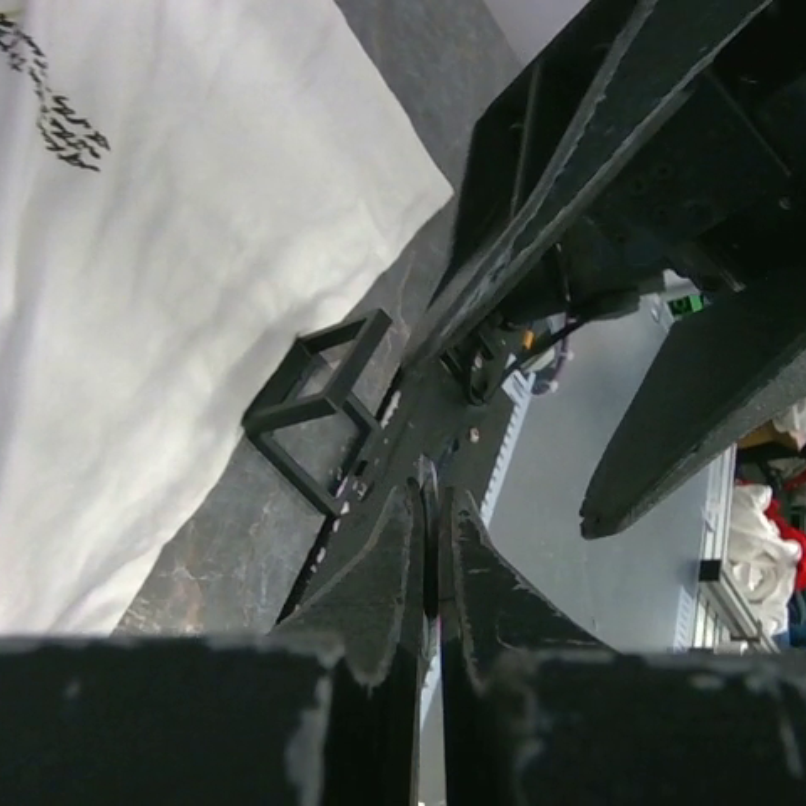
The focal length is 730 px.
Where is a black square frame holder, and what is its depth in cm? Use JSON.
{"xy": [281, 407], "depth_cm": 36.3}
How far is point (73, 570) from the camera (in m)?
0.301
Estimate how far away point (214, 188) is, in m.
0.393
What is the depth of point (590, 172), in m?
0.137
